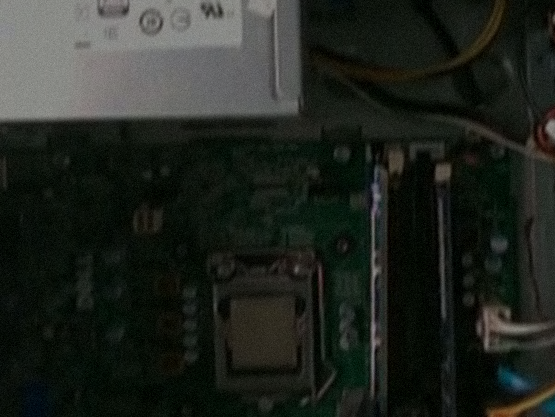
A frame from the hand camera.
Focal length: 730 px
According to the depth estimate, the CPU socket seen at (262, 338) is 34.6 cm from the camera.
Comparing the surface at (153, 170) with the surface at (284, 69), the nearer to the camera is the surface at (284, 69).
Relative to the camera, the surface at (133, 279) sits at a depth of 35.3 cm.
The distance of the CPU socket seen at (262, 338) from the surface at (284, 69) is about 17.6 cm.
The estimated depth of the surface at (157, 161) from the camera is 34.8 cm.
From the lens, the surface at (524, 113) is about 34.4 cm away.
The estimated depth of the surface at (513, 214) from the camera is 34.6 cm.
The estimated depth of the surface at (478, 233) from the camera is 33.4 cm.
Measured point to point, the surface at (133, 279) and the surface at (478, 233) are 16.2 cm apart.
